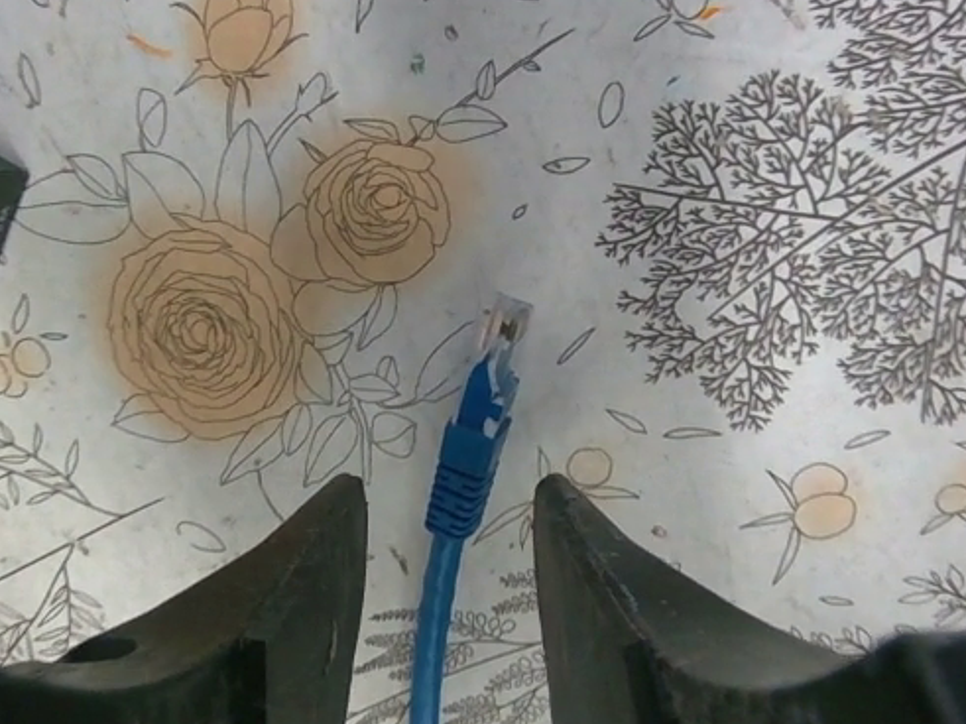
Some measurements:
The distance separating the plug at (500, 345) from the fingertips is 1.1 inches.
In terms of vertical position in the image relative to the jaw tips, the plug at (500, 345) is further up.
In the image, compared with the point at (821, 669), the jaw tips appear higher.
